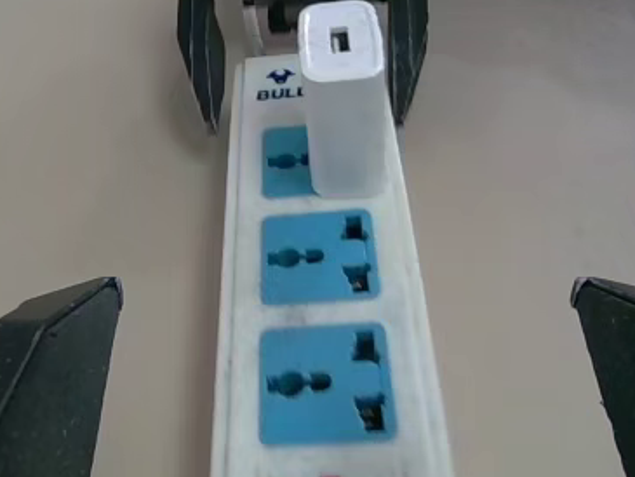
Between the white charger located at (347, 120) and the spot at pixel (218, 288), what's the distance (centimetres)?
Estimated: 8.0 centimetres.
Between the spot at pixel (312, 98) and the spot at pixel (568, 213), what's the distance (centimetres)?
Estimated: 11.4 centimetres.
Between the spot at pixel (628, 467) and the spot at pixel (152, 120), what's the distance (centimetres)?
Estimated: 25.1 centimetres.
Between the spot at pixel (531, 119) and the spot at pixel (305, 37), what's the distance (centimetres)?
Estimated: 12.7 centimetres.
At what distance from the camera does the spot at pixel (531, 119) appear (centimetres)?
It's about 28.5 centimetres away.
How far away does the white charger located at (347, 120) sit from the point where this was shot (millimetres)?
The depth is 196 millimetres.
